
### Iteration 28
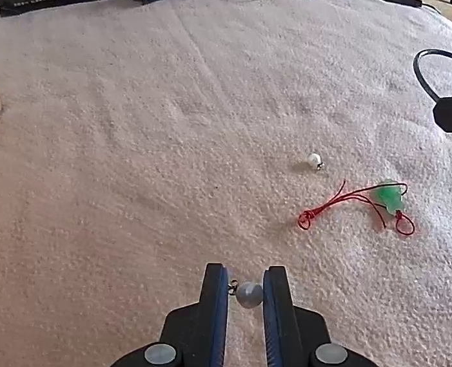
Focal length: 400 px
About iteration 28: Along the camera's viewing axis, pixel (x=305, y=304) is 20cm out.

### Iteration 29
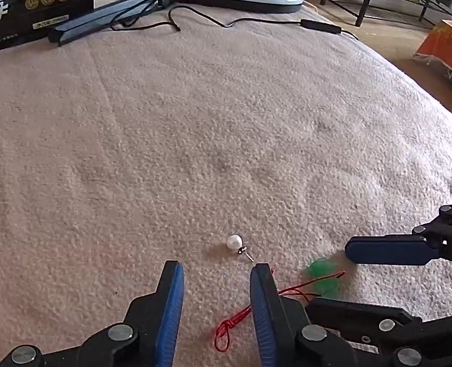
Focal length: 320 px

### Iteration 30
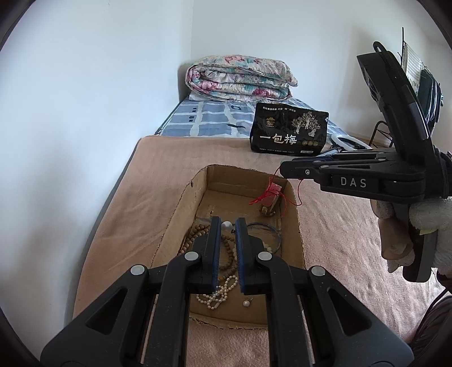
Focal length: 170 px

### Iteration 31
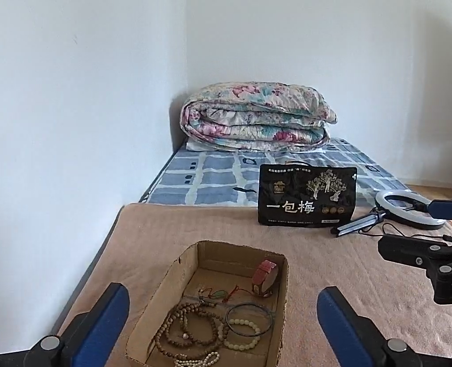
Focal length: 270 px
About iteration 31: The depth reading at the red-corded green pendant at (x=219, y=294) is 43cm.
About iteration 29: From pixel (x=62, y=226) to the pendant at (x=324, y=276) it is 16cm.
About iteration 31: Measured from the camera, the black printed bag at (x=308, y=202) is 62cm away.
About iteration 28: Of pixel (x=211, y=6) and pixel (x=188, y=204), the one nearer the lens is pixel (x=188, y=204).
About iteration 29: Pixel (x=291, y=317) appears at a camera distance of 9cm.
